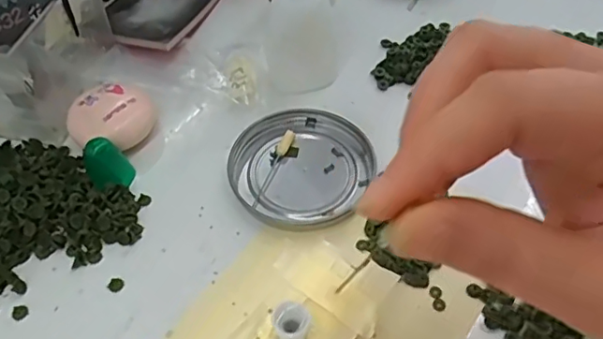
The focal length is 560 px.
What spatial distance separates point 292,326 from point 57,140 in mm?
195

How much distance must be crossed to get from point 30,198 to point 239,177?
10.9 centimetres

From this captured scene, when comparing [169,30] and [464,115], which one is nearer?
[464,115]

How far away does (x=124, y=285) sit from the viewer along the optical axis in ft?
0.89

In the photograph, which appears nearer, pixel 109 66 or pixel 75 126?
pixel 75 126

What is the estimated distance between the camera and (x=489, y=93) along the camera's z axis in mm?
129

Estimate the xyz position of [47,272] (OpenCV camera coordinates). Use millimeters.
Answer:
(-127, 51, 278)

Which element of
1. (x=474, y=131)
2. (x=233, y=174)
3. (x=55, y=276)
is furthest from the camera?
(x=233, y=174)

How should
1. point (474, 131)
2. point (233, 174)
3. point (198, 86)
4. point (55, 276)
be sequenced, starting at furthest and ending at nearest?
1. point (198, 86)
2. point (233, 174)
3. point (55, 276)
4. point (474, 131)

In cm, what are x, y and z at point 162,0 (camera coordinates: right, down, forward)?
(-10.0, -12.2, 40.1)

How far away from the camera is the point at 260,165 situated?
0.32 metres

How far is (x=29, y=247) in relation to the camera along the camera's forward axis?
28.3cm

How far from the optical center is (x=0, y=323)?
0.858 ft

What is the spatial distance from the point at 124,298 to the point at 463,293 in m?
0.16

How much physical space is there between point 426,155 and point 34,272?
22.6cm

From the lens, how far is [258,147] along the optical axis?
0.32 meters

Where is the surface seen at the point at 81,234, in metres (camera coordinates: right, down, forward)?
(-0.112, 0.033, 0.283)

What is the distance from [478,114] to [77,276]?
0.22 m

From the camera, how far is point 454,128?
5.10 inches

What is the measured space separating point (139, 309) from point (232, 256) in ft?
0.17

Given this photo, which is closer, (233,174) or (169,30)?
(233,174)

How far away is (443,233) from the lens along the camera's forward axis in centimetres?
13.0

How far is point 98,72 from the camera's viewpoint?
359mm
